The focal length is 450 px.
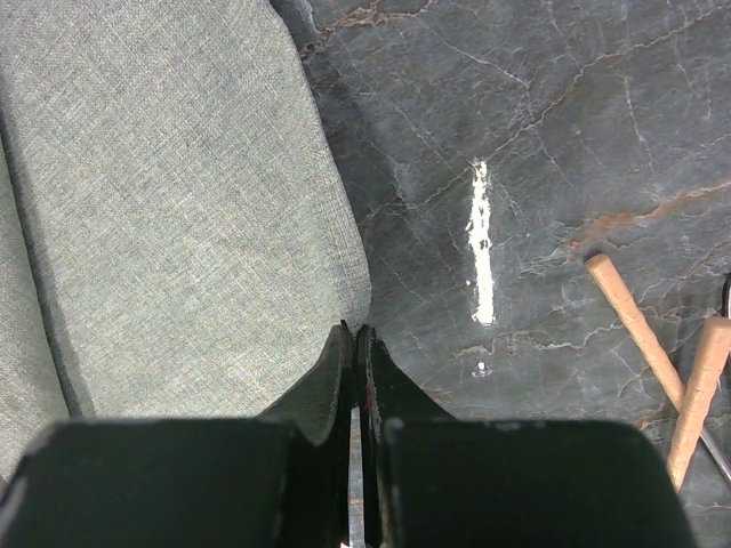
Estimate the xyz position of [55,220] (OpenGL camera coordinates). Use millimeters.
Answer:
(-127, 22, -183)

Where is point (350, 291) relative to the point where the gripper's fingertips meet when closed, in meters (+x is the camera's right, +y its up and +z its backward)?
(-0.003, 0.015, -0.005)

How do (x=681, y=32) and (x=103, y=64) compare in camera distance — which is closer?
(x=681, y=32)

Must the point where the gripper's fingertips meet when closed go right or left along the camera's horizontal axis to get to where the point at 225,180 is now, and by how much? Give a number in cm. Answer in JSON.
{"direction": "left", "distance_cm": 5.0}

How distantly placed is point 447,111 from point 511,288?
69mm

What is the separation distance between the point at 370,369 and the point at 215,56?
12.1 centimetres

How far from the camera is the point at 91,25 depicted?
0.154 metres

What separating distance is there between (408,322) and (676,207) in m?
0.103

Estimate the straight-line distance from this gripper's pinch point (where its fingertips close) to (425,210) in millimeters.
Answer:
53

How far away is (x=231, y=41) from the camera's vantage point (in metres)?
0.150

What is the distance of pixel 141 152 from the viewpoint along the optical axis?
0.168 meters

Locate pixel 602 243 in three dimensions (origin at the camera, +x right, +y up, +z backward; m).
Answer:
(0.086, 0.011, -0.159)

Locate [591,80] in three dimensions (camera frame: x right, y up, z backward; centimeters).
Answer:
(7.3, 6.2, -14.2)

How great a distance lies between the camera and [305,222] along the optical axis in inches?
6.58

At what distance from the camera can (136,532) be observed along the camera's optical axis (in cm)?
3.0

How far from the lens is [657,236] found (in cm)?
15.5

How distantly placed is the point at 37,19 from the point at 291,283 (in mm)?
129

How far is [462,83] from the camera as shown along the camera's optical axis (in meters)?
0.148

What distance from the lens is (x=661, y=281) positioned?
6.32 inches

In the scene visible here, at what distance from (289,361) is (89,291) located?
0.093 meters

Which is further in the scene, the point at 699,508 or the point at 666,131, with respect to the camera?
the point at 699,508

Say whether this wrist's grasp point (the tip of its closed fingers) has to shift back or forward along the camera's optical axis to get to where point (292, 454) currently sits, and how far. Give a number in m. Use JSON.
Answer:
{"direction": "back", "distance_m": 0.112}

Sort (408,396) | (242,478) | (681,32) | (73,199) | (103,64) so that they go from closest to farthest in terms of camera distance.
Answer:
(242,478), (408,396), (681,32), (103,64), (73,199)

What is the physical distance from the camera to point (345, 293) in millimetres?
156

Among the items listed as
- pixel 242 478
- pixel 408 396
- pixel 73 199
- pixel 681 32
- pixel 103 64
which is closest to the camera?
pixel 242 478

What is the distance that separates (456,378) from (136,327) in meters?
0.141

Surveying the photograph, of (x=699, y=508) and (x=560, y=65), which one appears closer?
(x=560, y=65)
